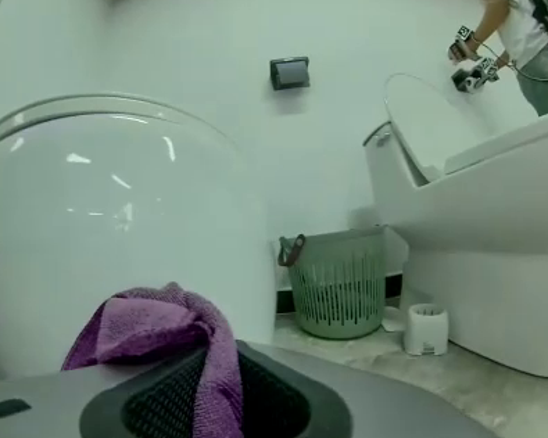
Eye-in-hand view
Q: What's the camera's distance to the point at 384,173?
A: Approx. 65.8 cm
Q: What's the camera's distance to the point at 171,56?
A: Approx. 97.0 cm
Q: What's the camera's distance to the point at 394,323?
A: Approx. 60.3 cm
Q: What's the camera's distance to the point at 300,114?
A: Approx. 95.5 cm
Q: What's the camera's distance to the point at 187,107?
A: Approx. 93.7 cm
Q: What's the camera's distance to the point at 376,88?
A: Approx. 99.7 cm
